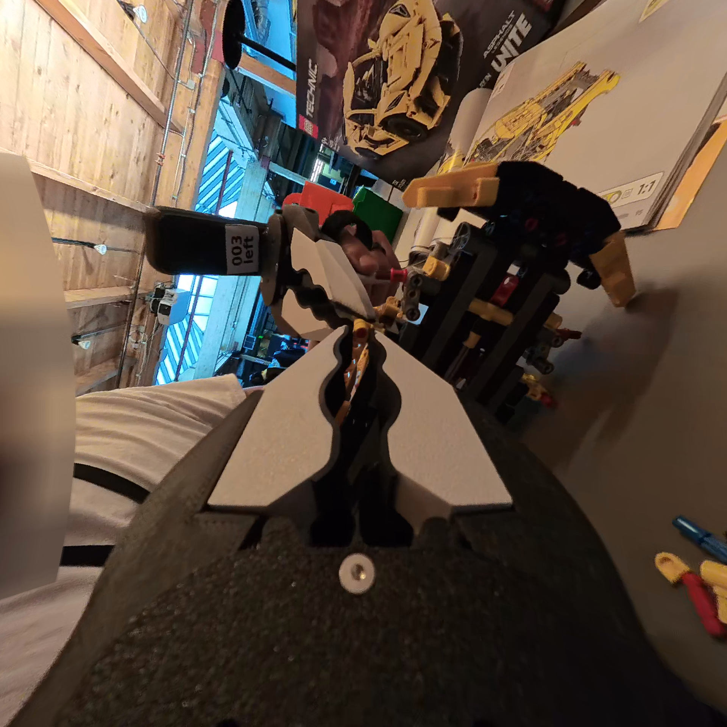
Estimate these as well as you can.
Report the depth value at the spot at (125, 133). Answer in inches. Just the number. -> 147.3
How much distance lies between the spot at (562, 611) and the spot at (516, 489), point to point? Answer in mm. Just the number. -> 23
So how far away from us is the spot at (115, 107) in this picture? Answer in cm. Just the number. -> 348.6
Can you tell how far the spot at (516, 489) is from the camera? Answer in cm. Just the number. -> 6.7
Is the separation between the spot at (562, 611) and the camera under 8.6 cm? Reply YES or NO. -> YES
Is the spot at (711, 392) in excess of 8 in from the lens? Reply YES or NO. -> NO
